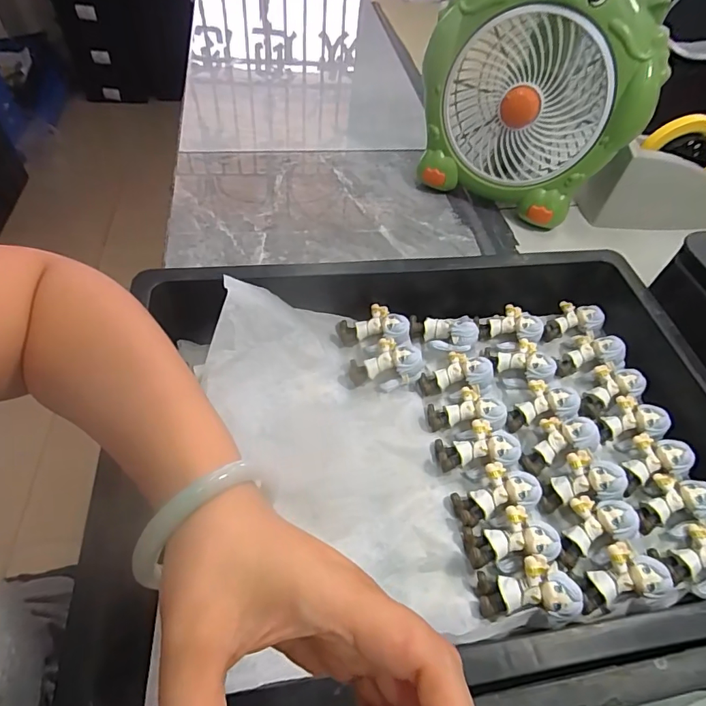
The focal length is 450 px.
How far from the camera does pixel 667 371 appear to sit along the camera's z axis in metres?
0.397

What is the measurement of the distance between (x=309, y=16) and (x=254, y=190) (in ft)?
7.745

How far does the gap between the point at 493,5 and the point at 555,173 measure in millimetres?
191

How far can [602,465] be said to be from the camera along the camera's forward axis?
33.1 cm

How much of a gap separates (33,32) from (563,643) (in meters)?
2.764

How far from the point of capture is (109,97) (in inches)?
84.52

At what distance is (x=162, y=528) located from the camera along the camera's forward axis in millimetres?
166

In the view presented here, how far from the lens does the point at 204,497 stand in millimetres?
172

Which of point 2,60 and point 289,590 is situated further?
point 2,60

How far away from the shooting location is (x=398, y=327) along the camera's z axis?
1.323 ft

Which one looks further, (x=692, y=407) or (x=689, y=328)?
(x=689, y=328)

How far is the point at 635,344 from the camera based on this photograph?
0.412 m

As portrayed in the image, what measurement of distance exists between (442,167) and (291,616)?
0.572 m

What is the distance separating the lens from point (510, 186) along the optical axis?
570mm

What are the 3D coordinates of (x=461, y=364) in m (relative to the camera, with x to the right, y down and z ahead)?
(0.095, 0.010, 0.391)

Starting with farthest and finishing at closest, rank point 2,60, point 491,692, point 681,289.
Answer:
point 2,60 > point 681,289 > point 491,692

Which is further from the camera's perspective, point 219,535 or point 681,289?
point 681,289

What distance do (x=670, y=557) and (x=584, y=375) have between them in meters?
0.155

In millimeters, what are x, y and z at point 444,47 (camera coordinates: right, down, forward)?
(103, -342, 502)

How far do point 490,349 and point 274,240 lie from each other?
29.1 centimetres

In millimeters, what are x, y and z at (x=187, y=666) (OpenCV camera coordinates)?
(-48, 91, 131)

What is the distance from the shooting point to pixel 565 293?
1.479 ft

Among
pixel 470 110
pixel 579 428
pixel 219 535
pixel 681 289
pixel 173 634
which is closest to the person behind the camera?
pixel 173 634
